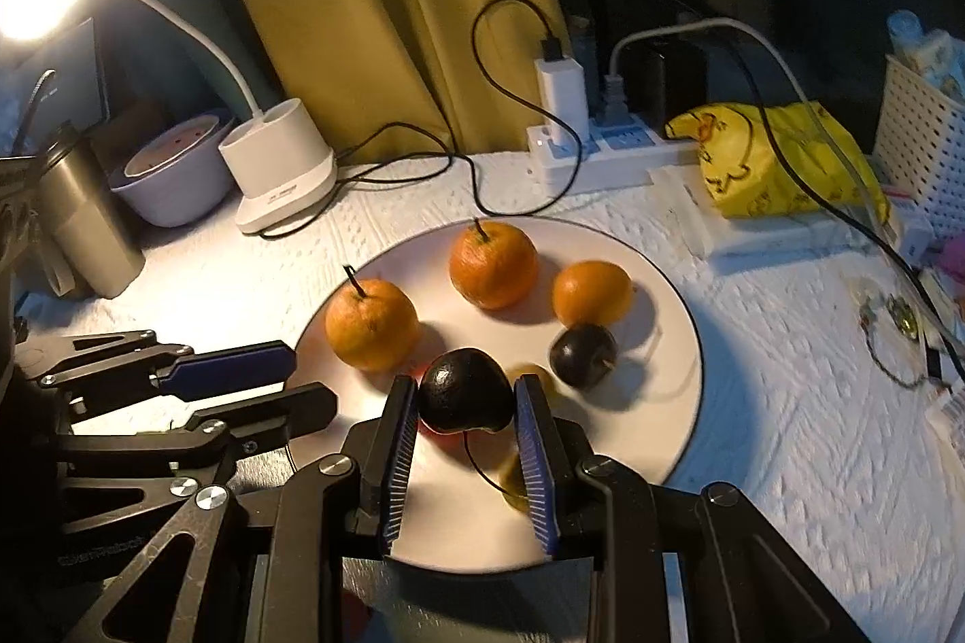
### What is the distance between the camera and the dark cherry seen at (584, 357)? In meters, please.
0.158 meters

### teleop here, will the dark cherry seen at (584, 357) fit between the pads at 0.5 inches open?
no

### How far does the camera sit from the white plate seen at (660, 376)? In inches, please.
6.2 inches

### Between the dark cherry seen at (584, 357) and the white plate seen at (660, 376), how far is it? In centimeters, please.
3.6 centimeters

